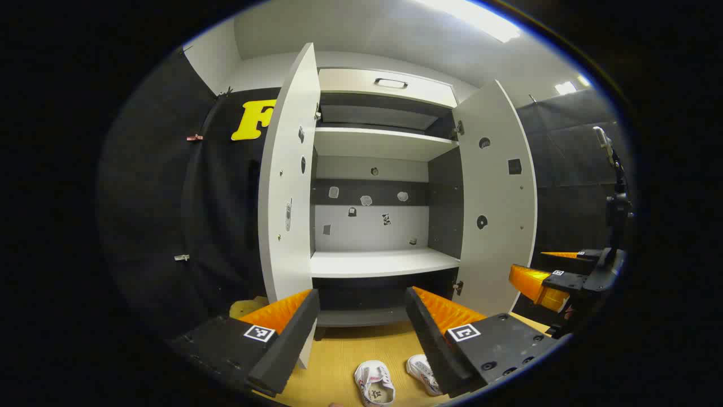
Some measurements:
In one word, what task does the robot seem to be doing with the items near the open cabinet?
Tidying
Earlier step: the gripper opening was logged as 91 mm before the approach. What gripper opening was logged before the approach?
91 mm
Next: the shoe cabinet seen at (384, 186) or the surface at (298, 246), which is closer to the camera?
The nearer one is the surface at (298, 246).
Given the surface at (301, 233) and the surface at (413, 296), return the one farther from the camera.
The surface at (301, 233), by depth.
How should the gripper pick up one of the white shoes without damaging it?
Grip it gently by the sides or heel so that it isn't crushed.
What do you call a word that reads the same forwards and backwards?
A palindrome
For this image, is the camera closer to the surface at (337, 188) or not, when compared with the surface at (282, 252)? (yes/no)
no
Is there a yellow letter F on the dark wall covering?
Yes, a yellow letter F is on the dark covering at the left.
